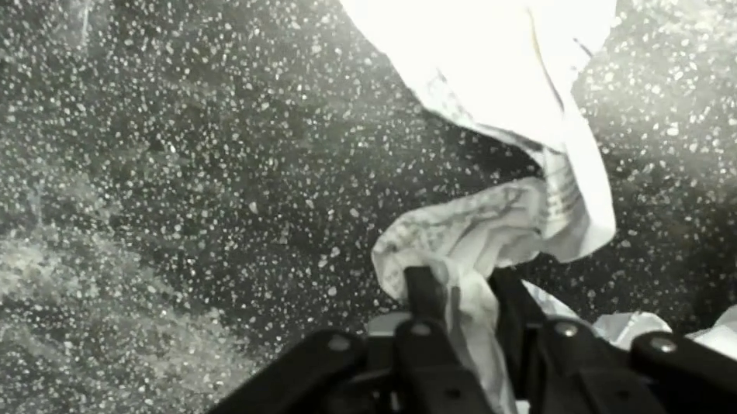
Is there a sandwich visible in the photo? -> No, there is not.
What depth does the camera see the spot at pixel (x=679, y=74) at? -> Somewhere near 0.197 m.
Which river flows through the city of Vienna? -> The Danube
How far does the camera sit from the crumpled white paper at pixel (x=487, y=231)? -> Somewhere near 0.166 m.
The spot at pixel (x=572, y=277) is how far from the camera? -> Looks like 0.214 m.
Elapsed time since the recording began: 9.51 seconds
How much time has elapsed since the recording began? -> 9.51 seconds
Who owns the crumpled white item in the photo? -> The photo does not show who owns the crumpled white item, so I cannot tell.
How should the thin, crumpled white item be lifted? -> Gently, to avoid tearing it.
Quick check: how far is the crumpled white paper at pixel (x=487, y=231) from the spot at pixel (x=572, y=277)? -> About 0.066 m.
